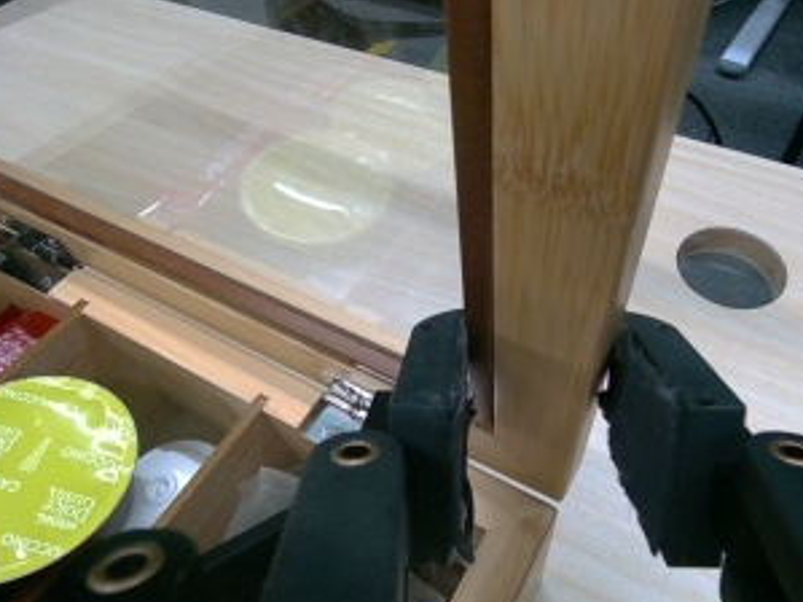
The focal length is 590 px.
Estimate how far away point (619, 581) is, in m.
0.193
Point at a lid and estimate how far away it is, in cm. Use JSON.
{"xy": [234, 146], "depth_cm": 33.1}
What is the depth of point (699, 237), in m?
0.288
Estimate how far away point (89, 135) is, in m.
0.341
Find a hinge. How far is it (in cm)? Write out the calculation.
Pixel: (28, 253)
Endpoints: (20, 281), (43, 235)
Span in pixels = sqrt((43 - 20)**2 + (281 - 235)**2) = 51 px
True span ~ 1.6 cm
Depth = focal length * true span / span in pixels = 590 * 1.6 / 51 = 18.5 cm
